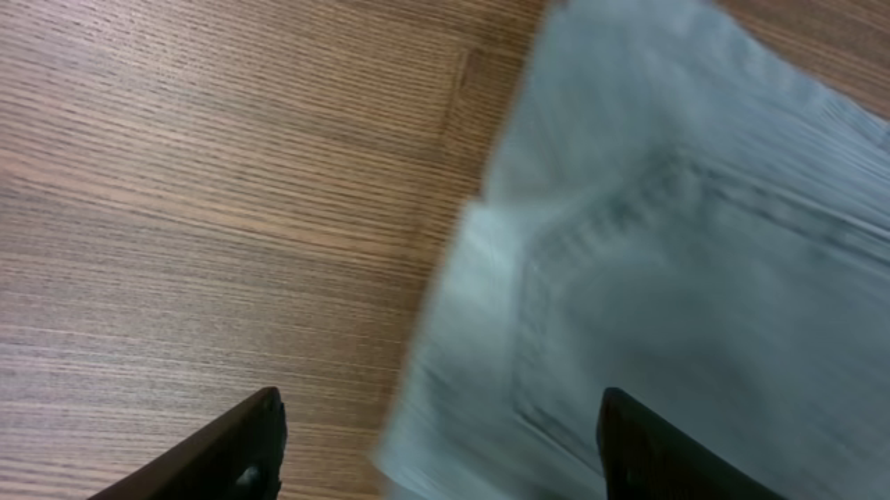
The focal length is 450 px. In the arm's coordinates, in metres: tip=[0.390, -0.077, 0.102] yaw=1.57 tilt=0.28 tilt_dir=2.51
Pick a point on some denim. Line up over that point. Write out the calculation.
Denim: at (665, 271)
Going straight down, the gripper lands at: (402, 268)
Gap right in the image: about 0.125 m
Gap up in the image: about -0.003 m
Image right, in the arm's axes = (cos(yaw), sin(yaw)) = (cos(1.57), sin(1.57)) = (0.001, 1.000)
Image up, in the arm's axes = (-sin(yaw), cos(yaw)) = (-1.000, 0.001)
Move = gap right * image right + gap up * image up = 0.125 * (0.001, 1.000) + (-0.003) * (-1.000, 0.001) = (0.003, 0.125) m
Goal = tip + move = (0.390, -0.077) + (0.003, 0.125) = (0.393, 0.048) m
Length of the move = sqrt(0.003^2 + 0.125^2) = 0.125 m
Lined up to begin with (within 0.02 m)? 0.125 >= 0.02, so no
